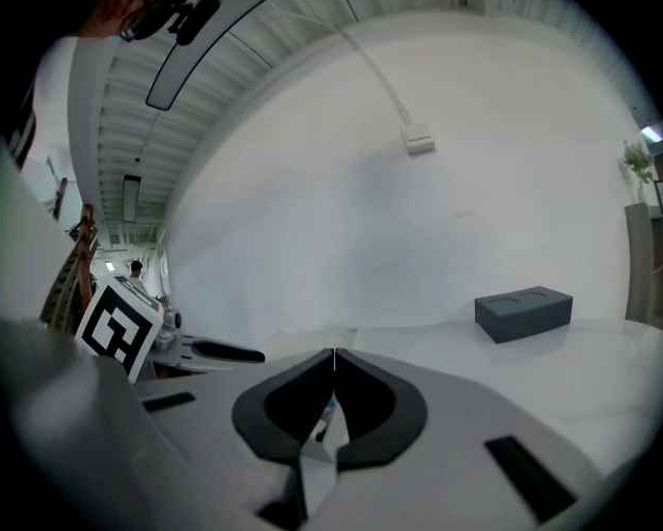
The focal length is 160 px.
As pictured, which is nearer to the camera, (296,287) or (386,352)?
(386,352)

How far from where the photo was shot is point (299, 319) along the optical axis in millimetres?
646

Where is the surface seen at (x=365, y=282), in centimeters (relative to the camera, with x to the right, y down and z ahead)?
(11.1, 5.5, 51.4)

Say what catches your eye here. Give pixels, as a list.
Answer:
- dark grey box [522,313]

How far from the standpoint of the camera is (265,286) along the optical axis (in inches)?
28.59

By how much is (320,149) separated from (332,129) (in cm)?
9.7

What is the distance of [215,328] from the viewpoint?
1.053 meters

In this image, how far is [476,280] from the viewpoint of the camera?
1.190 ft

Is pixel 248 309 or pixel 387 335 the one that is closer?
pixel 387 335

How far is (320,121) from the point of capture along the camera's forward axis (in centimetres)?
54.0

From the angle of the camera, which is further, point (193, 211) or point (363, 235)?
point (193, 211)

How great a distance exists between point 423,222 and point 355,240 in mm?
220

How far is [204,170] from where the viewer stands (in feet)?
3.393

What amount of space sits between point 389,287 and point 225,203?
1.038 m

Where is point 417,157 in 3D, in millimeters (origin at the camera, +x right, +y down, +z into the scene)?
(269, -341, 407)

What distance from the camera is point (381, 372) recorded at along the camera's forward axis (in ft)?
0.225

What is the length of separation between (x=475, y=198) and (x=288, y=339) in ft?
2.162

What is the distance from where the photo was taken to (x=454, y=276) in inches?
15.46
